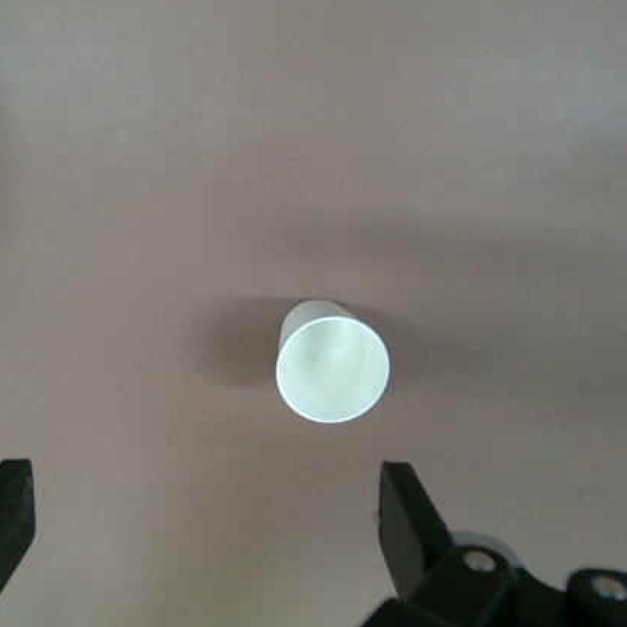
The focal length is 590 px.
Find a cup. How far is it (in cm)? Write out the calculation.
Location: (351, 377)
Endpoints: (279, 355), (389, 370)
Span in the image = √((389 - 279)² + (370 - 355)²) = 111 px
Physical span ≈ 7.9 cm
Distance = focal length × physical span / span in the image = 590 × 7.9 / 111 = 42.0 cm
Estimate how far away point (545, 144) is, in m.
0.452
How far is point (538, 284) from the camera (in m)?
0.475
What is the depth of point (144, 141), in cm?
44.8
